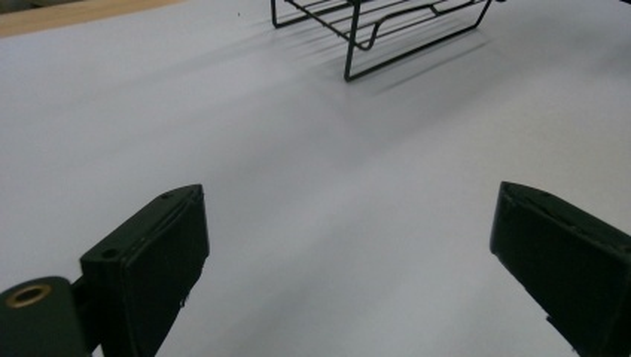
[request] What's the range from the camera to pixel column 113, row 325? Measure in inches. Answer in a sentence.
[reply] Looking through the camera, pixel column 113, row 325 is about 2.4 inches away.
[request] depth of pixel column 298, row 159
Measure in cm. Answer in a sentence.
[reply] Looking through the camera, pixel column 298, row 159 is about 21.1 centimeters away.
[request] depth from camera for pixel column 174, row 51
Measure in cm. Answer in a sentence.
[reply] Along the camera's viewing axis, pixel column 174, row 51 is 27.9 centimeters out.
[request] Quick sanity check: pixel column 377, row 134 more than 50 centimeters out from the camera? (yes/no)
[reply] No
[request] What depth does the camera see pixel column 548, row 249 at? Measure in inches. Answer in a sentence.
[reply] The depth of pixel column 548, row 249 is 2.9 inches.
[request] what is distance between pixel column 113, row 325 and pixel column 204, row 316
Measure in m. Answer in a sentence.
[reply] The vector from pixel column 113, row 325 to pixel column 204, row 316 has a length of 0.095 meters.
